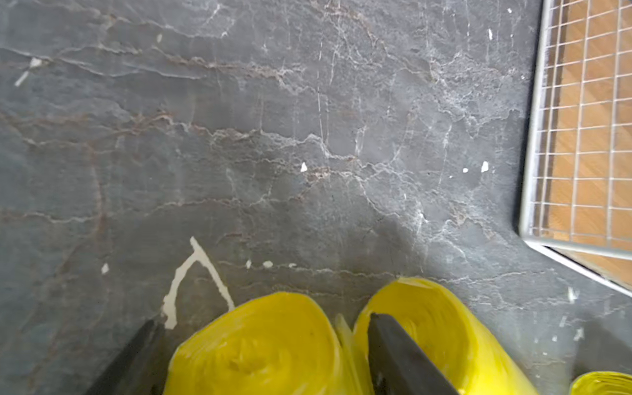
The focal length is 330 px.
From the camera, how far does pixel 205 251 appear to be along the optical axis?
10.4 cm

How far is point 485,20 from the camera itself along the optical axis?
18.8cm

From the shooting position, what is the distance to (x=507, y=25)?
0.655 ft

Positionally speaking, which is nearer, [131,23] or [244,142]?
[131,23]

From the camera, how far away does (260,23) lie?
111 mm

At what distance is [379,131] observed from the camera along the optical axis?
5.71 inches

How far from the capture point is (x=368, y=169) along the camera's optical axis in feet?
0.466

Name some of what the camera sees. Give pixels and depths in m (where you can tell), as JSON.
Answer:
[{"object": "yellow roll", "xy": [256, 383]}, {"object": "shelf", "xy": [619, 99]}, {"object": "grey floor", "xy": [153, 73], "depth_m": 0.092}]

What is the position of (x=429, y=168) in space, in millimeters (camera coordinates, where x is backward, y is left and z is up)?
(-163, -51, 14)

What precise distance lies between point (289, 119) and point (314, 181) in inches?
0.94

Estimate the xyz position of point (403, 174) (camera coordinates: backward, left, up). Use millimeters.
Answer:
(-154, -37, 11)

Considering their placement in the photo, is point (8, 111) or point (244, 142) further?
point (244, 142)

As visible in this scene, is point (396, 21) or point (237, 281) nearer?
point (237, 281)

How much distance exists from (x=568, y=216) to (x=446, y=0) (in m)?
0.120

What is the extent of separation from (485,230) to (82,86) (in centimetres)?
18.8

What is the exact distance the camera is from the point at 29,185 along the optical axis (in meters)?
0.076

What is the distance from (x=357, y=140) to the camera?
138 millimetres

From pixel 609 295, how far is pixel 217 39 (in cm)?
30.6
